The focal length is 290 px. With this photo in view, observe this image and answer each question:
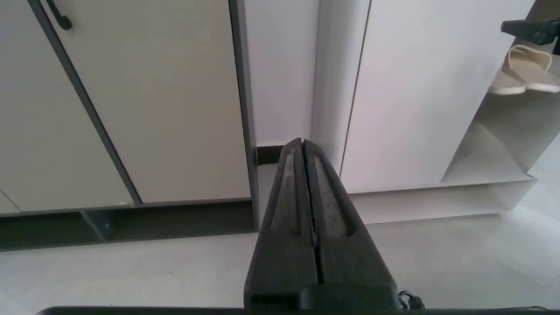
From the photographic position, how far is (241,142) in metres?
0.41

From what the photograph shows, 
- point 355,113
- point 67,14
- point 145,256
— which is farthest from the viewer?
point 145,256

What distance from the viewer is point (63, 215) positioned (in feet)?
1.78

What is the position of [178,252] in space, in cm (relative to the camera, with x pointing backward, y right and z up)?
(-53.3, -18.9, -17.1)

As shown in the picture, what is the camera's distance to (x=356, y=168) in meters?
0.46

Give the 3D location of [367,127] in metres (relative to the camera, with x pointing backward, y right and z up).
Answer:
(-0.406, 0.125, 0.049)

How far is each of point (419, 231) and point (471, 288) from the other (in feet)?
0.40

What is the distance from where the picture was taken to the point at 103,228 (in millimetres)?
520

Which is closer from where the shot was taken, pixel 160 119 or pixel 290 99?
pixel 160 119

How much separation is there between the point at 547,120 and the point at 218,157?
21.51 inches

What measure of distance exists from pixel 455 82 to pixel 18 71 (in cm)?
52.7

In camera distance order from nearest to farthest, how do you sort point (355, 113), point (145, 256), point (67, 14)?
point (67, 14) → point (355, 113) → point (145, 256)

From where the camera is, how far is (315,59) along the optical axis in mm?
553

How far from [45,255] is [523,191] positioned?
3.001 ft

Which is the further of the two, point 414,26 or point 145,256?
point 145,256

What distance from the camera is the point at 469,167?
0.53m

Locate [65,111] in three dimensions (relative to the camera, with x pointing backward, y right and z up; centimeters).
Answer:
(-35.4, -26.8, 6.2)

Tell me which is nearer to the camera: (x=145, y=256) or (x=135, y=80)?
(x=135, y=80)

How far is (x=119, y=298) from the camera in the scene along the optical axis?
473 mm

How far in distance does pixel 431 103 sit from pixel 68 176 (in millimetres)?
533

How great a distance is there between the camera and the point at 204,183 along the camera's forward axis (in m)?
0.45

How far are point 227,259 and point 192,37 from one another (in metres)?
0.38

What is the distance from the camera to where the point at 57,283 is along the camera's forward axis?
0.49m
